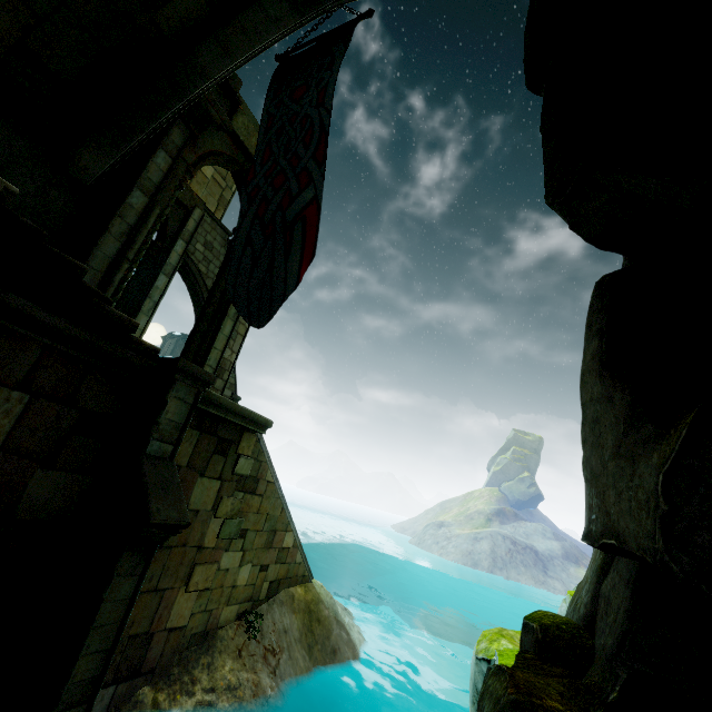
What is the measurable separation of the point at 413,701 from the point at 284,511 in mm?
6135

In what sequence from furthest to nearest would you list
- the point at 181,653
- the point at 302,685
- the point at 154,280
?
the point at 154,280 > the point at 302,685 > the point at 181,653

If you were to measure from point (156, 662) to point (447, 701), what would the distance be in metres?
8.37

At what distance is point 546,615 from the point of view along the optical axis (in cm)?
275

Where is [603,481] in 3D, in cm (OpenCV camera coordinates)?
(116, 58, 166)

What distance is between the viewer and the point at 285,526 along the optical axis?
929cm

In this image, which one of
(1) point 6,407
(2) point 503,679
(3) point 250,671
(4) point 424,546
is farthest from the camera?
(4) point 424,546

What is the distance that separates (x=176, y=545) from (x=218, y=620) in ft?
7.74

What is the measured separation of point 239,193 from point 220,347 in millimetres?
4603

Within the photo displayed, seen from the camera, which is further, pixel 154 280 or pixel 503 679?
pixel 154 280

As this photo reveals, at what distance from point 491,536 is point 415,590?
12756 mm

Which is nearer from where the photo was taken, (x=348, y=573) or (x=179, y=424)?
(x=179, y=424)

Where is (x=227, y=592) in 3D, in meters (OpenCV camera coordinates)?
(-2.74, 5.05, 7.60)

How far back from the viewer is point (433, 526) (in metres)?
50.2

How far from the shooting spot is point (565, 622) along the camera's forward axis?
2.58m

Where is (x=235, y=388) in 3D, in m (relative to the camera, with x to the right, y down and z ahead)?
(-5.31, 1.44, 15.65)

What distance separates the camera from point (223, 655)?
23.3 ft

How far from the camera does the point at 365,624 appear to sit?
13.3 m

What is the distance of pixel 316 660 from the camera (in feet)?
28.6

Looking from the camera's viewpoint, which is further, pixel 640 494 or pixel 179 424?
pixel 179 424

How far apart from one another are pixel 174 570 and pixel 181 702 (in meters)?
2.12

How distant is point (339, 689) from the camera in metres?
8.66

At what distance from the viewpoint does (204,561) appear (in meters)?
6.98
